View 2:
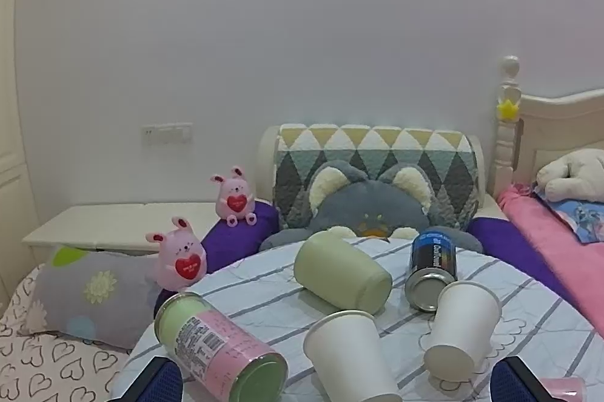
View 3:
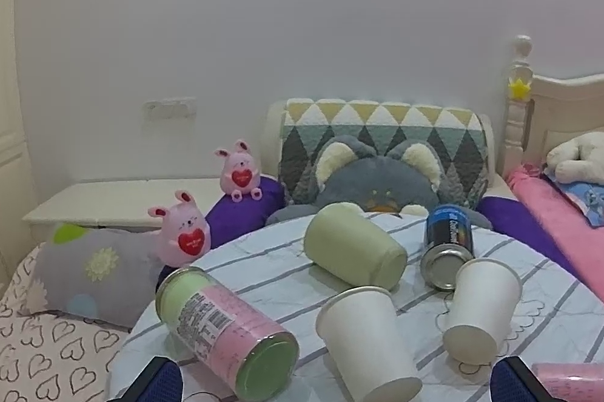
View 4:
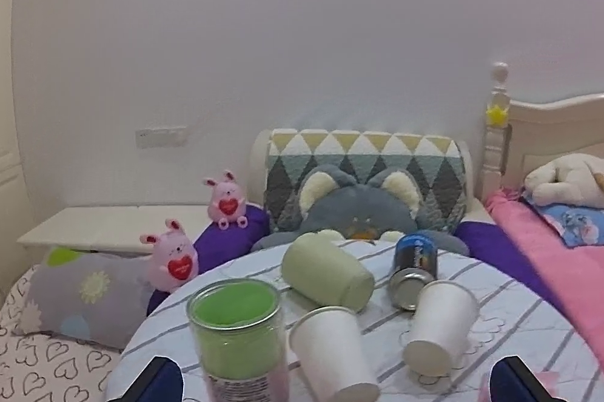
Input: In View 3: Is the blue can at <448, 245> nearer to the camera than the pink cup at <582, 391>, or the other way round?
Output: It looks like the pink cup is nearer.
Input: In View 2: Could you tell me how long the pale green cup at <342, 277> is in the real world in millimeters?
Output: About 120 millimeters, I think.
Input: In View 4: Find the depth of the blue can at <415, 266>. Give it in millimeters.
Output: Its depth is about 446 millimeters.
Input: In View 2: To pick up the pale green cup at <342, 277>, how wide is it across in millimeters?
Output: 72 millimeters
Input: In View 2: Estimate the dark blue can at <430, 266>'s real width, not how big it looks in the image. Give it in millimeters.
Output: My estimate is 58 millimeters.
